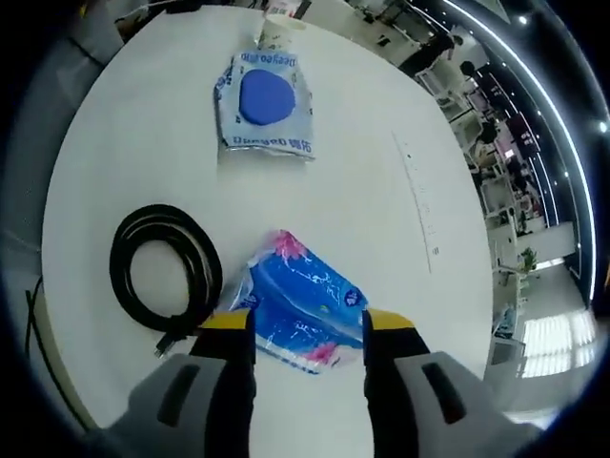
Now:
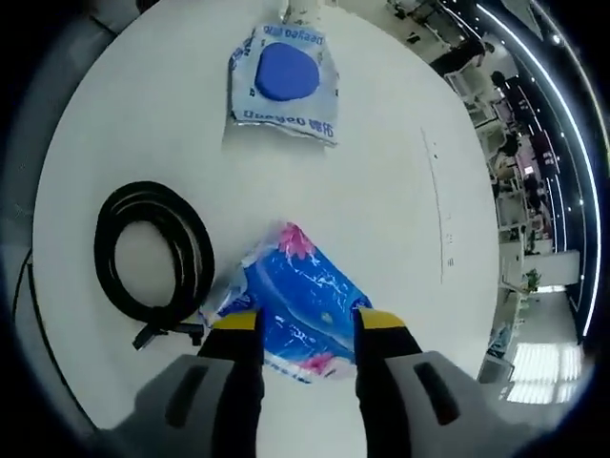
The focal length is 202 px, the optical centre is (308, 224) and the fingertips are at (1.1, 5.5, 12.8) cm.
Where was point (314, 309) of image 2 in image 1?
[312, 302]
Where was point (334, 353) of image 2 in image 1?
[336, 342]
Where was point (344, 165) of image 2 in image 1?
[323, 175]
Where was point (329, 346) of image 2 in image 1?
[330, 335]
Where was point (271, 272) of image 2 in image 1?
[271, 272]
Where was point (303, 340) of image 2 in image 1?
[306, 331]
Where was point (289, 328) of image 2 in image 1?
[293, 322]
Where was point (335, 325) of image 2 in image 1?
[332, 315]
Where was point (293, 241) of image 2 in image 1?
[287, 246]
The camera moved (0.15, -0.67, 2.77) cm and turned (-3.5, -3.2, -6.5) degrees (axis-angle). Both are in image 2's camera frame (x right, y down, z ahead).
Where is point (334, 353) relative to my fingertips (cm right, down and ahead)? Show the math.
In image 1: (336, 342)
Lens distortion: too large to triangulate
Estimated depth ≈ 15.4 cm
Right of the camera ≈ 2.3 cm
Down from the camera ≈ 11.6 cm
From the fingertips = (right, down, depth) - fingertips = (2.3, 11.6, 15.4) - (1.1, 5.5, 12.8) = (1.2, 6.1, 2.6) cm
If I closed now, would that point be between the fingertips? no
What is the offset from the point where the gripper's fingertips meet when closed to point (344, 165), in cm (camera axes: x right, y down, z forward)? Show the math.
In image 1: (323, 175)
Lens distortion: small
With the camera's turn undone = (323, 175) rotated by (3.5, 3.2, 6.5) degrees = (341, 164)
Shift in x = 341 - 344 = -3 px, too small to triangulate
Estimated depth ≈ 20.6 cm
Right of the camera ≈ 3.8 cm
Down from the camera ≈ -6.3 cm
From the fingertips = (right, down, depth) - fingertips = (3.8, -6.3, 20.6) - (1.1, 5.5, 12.8) = (2.7, -11.8, 7.8) cm
If I closed now, would that point be between the fingertips? no
